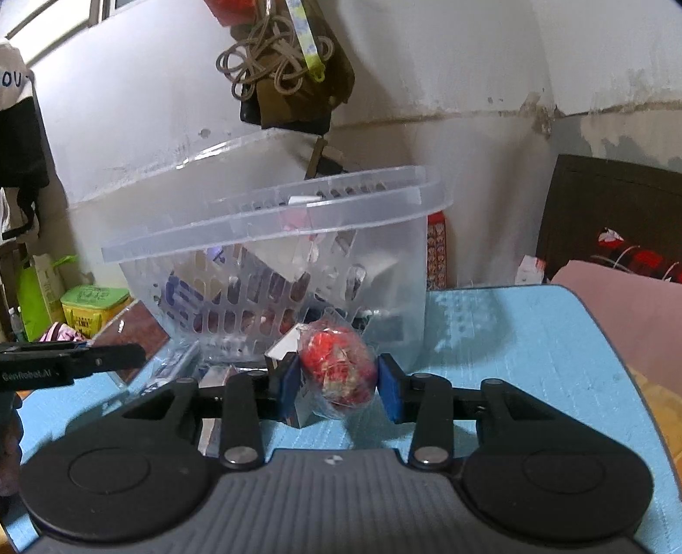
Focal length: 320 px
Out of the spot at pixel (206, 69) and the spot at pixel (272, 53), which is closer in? the spot at pixel (272, 53)
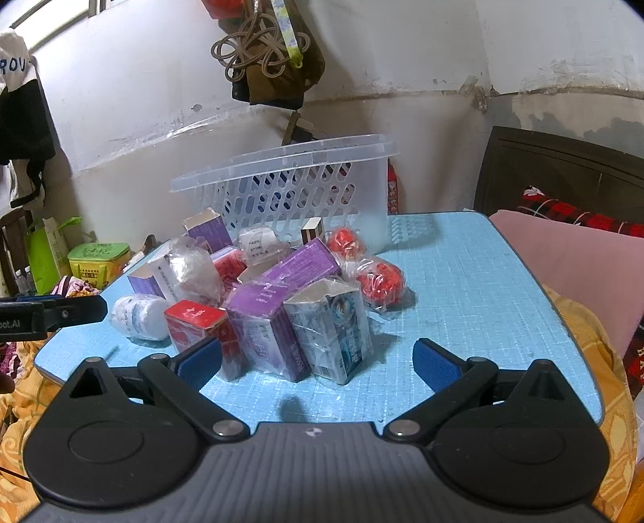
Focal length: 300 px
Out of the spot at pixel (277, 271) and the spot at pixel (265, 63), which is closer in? the spot at pixel (277, 271)
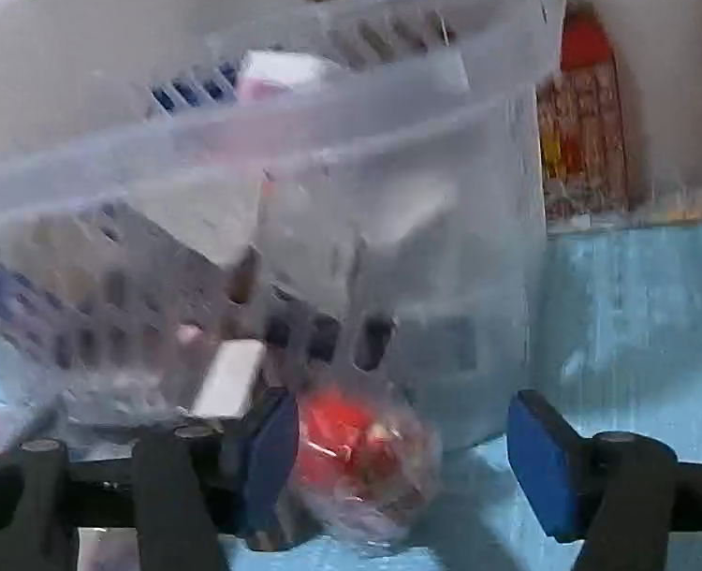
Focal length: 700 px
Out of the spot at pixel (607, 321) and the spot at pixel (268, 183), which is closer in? the spot at pixel (268, 183)
